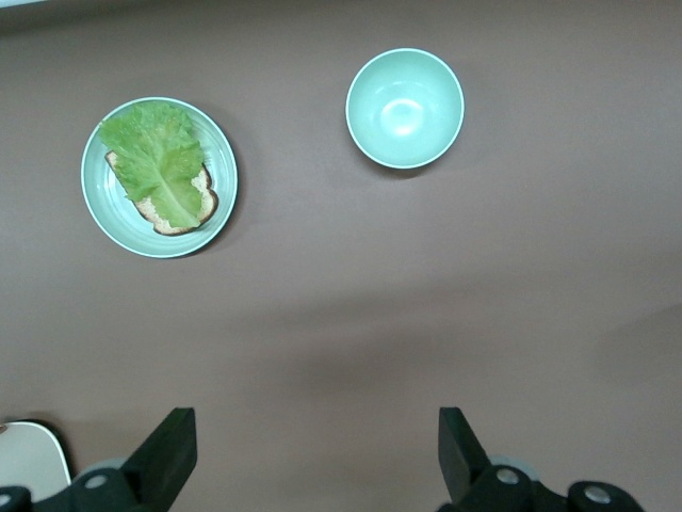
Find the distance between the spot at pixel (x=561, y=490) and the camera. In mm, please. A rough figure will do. 566
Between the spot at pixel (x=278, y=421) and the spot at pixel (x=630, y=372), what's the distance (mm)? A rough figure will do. 480
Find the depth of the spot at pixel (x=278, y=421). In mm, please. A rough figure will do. 571
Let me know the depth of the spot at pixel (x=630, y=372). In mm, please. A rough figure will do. 547
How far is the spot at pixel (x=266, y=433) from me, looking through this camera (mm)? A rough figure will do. 574
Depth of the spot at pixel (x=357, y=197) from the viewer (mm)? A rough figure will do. 535
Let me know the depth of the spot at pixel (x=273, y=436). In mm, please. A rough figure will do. 574
